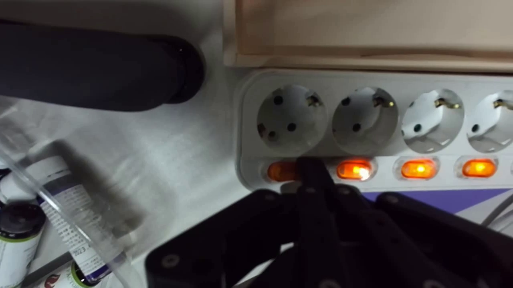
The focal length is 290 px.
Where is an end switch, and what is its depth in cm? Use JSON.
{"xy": [279, 171], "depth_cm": 16.8}
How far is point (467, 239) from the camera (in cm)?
9.7
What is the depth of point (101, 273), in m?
0.17
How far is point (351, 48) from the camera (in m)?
0.19
